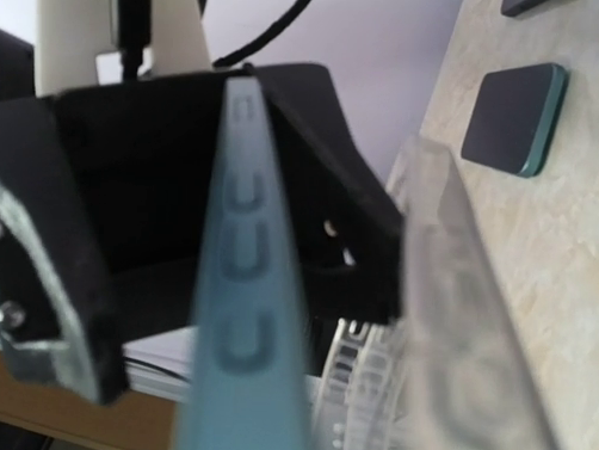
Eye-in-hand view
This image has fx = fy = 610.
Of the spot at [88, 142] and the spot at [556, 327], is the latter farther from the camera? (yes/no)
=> yes
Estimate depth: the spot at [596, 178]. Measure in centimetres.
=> 27.8
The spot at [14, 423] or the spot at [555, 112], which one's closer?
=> spot at [555, 112]
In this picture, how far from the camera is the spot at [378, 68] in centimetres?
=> 67.6
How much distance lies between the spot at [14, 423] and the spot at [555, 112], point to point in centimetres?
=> 171.6
